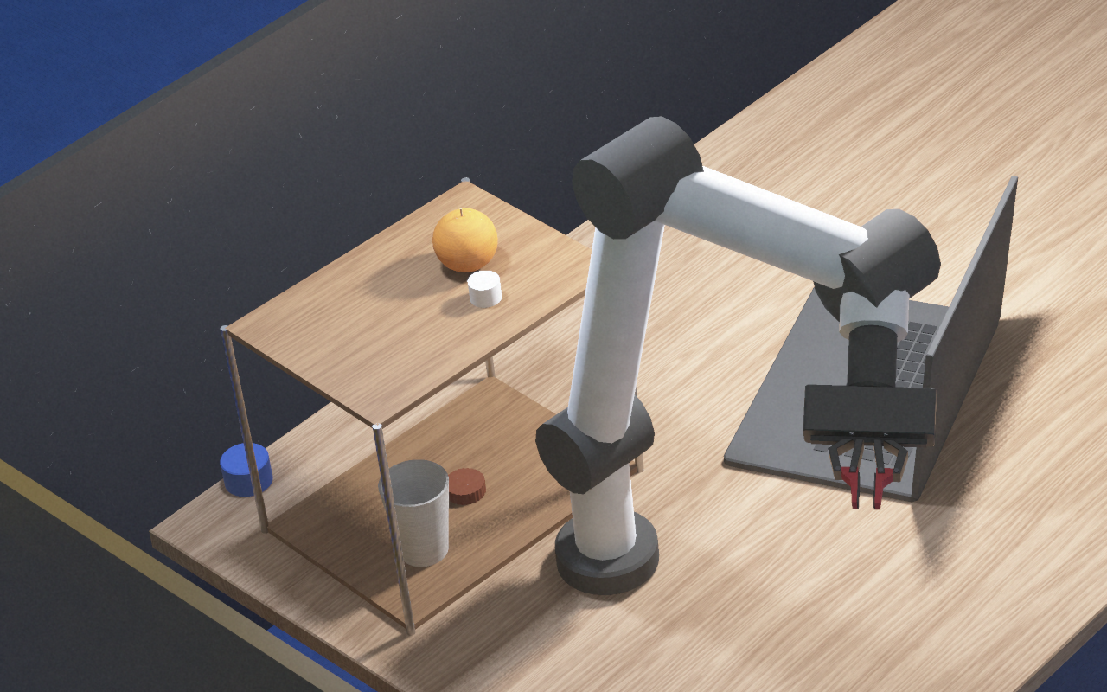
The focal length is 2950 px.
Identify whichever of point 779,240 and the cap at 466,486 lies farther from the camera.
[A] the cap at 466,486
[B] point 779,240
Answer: [A] the cap at 466,486
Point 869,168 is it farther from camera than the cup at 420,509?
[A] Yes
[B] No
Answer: [A] Yes
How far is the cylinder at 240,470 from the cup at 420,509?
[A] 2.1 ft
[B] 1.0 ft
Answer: [B] 1.0 ft
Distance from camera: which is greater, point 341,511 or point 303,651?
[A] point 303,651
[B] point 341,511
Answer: [A] point 303,651
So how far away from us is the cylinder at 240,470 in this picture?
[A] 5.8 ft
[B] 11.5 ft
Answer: [B] 11.5 ft
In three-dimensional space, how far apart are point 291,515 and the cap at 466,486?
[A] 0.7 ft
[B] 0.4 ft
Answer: [A] 0.7 ft
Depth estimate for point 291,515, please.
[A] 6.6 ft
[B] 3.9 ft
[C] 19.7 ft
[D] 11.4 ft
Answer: [D] 11.4 ft
